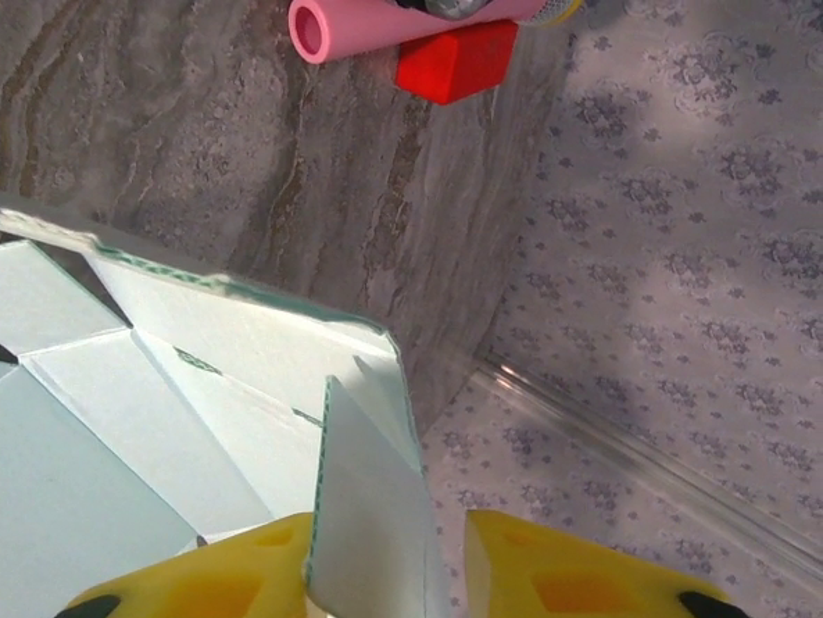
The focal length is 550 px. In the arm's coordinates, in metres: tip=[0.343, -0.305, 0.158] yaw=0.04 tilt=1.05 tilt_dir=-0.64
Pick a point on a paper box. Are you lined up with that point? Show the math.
Paper box: at (161, 422)
Spot straight below the gripper: (382, 530)
Offset right in the picture ≈ -0.006 m
Offset up in the picture ≈ -0.071 m (measured in the arm's xy plane; from this camera angle, the point appears above the landing spot)
Picture right, in the arm's axes = (cos(yaw), sin(yaw)) = (cos(0.04), sin(0.04)) = (0.999, 0.040)
Picture up, in the arm's axes = (-sin(yaw), cos(yaw)) = (-0.040, 0.999)
Move = offset right · picture right + offset up · picture up = -0.006 · (0.999, 0.040) + (-0.071) · (-0.040, 0.999) = (-0.003, -0.071) m
New position = tip + move = (0.343, -0.305) + (-0.003, -0.071) = (0.340, -0.376) m
Distance to move = √((-0.003)² + (-0.071)²) = 0.071 m
Lined up (within 0.02 m)? 0.071 ≥ 0.02, so no
